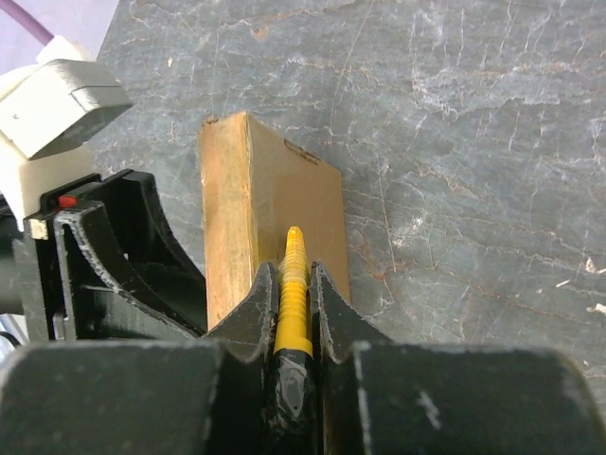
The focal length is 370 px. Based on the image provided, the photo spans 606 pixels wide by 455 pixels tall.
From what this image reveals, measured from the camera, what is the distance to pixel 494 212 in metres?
0.24

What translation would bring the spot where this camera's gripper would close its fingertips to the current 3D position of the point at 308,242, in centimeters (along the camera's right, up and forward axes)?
(0.7, 0.9, 8.2)

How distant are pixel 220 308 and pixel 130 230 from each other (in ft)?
0.27

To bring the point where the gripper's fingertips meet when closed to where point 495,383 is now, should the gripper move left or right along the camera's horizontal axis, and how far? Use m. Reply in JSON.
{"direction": "right", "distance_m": 0.019}

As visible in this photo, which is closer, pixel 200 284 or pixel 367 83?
pixel 200 284

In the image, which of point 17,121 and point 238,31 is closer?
point 17,121

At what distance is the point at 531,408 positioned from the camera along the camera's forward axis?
0.03 meters

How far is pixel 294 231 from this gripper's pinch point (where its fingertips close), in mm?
33

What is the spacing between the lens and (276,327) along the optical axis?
0.09 meters

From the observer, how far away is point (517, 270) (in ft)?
0.77

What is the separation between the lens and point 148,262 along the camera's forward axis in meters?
0.23

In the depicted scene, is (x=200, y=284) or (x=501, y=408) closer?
(x=501, y=408)

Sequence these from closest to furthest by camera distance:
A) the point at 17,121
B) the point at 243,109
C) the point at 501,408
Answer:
the point at 501,408 → the point at 17,121 → the point at 243,109

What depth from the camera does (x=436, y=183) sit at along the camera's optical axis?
0.867 ft

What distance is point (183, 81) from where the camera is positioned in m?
0.41

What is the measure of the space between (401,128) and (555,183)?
0.11 m

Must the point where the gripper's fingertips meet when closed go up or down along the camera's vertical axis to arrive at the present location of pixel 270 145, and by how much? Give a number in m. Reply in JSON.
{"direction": "up", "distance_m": 0.063}

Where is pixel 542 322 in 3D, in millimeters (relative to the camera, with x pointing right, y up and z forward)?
(148, -58, 226)

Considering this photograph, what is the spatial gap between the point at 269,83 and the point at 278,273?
26.2 centimetres

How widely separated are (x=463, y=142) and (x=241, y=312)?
0.732ft

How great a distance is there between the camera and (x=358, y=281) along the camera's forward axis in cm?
28.6

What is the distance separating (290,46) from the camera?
339 mm

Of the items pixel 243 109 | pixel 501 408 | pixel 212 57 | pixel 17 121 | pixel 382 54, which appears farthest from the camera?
pixel 212 57

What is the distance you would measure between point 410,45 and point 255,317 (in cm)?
26.9

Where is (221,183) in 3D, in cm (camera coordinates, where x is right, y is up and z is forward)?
(-4.1, 2.3, 19.1)

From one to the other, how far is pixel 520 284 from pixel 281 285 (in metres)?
0.18

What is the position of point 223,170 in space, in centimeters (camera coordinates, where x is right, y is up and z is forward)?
(-4.0, 3.0, 19.0)
